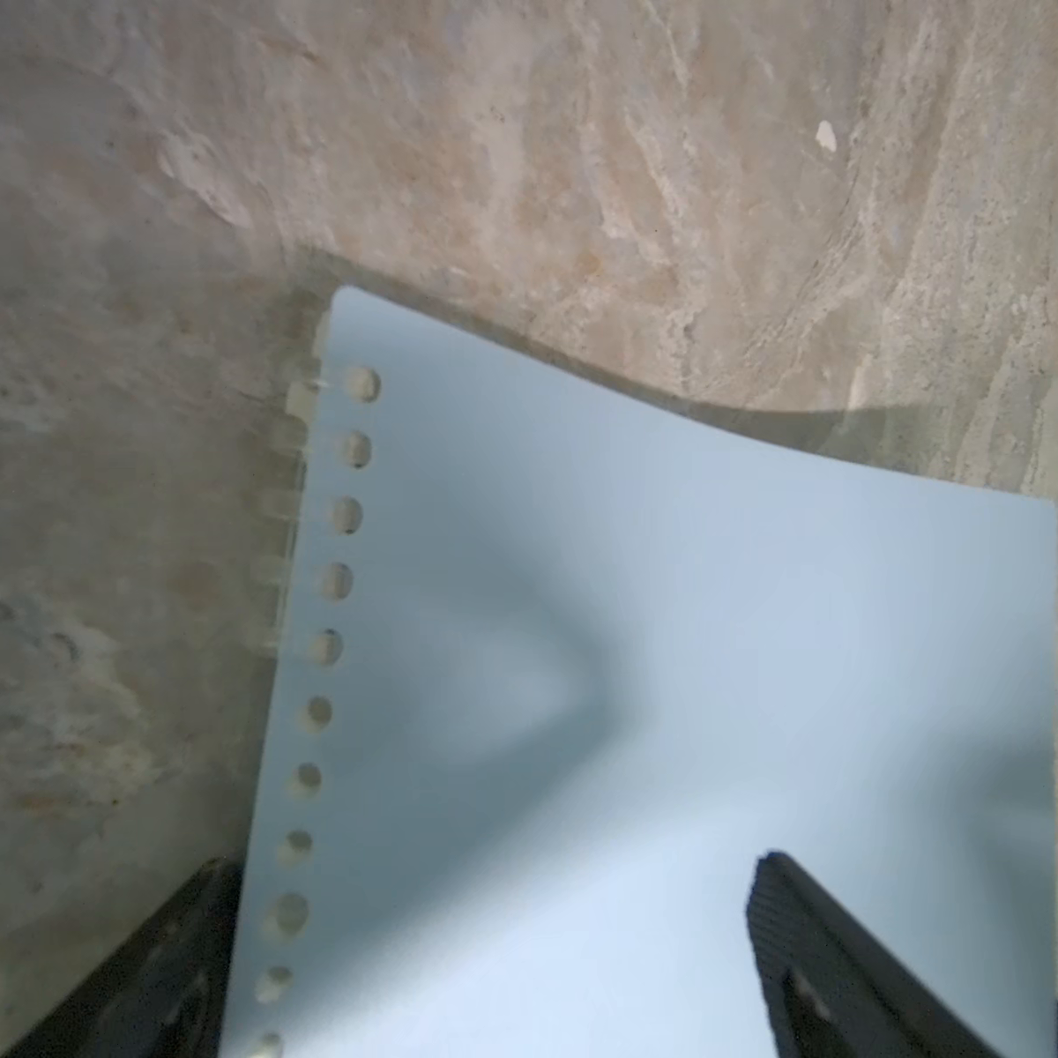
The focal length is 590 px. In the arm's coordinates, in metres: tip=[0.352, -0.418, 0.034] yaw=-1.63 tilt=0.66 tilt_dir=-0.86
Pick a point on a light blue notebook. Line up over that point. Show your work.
Light blue notebook: pixel (666, 687)
Where the gripper would land: (449, 823)
Gap right in the image ≈ 0.052 m
Gap up in the image ≈ 0.018 m
Image right, in the arm's axes = (cos(yaw), sin(yaw)) = (cos(-1.63), sin(-1.63)) = (-0.059, -0.998)
Image up, in the arm's axes = (-sin(yaw), cos(yaw)) = (0.998, -0.059)
Move = gap right · image right + gap up · image up = 0.052 · (-0.059, -0.998) + 0.018 · (0.998, -0.059) = (0.015, -0.053) m
Goal = tip + move = (0.352, -0.418) + (0.015, -0.053) = (0.367, -0.471) m
Distance to move = √(0.015² + (-0.053)²) = 0.055 m
Lined up to begin with (within 0.02 m)? 0.055 ≥ 0.02, so no
